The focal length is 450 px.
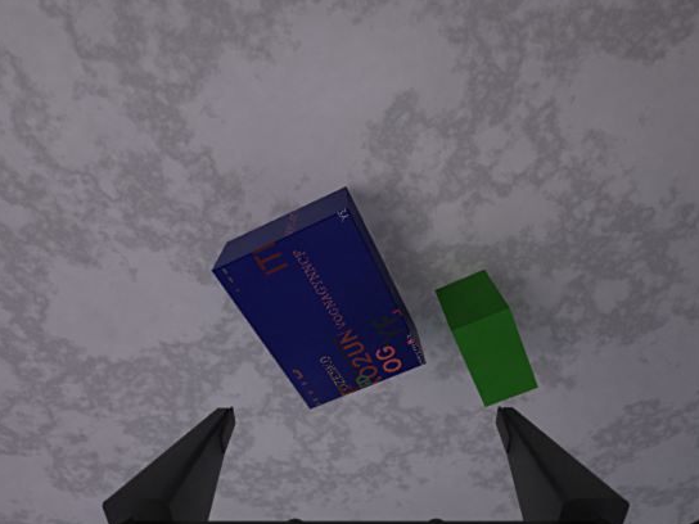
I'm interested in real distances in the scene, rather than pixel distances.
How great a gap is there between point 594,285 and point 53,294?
1.000 feet

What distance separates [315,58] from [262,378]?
0.185m

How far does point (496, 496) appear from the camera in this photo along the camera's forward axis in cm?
33.7

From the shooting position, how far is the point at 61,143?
21.5cm

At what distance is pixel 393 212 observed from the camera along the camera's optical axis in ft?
0.769

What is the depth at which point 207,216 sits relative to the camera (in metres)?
0.233

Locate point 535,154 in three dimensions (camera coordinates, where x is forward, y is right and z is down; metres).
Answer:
(0.223, 0.093, -0.054)

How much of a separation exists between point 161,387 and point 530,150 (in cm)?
25.3

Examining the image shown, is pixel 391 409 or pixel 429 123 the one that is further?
pixel 391 409

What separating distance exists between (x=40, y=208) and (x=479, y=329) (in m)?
0.226

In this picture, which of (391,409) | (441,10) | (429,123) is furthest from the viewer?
(391,409)

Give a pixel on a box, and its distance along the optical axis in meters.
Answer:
[321,299], 0.216 meters

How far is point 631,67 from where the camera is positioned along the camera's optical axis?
0.206 m

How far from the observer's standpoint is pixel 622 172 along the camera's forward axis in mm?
228

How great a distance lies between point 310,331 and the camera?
22.4 cm

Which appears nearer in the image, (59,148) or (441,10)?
(441,10)

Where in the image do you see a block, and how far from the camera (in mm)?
[487, 338], 221 mm

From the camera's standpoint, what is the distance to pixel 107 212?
0.757ft

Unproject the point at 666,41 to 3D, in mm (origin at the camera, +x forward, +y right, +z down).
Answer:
(202, 145, -100)
